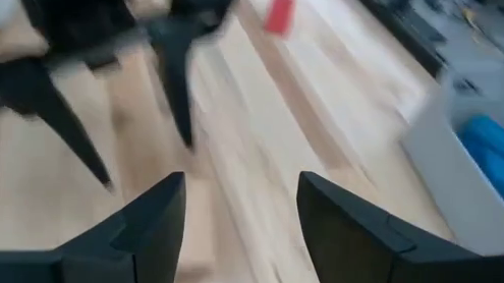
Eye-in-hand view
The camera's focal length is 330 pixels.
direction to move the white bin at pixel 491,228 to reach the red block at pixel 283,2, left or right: left
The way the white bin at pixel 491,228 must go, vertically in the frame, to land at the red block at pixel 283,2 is up.
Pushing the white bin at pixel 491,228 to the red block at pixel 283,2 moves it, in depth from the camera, farther
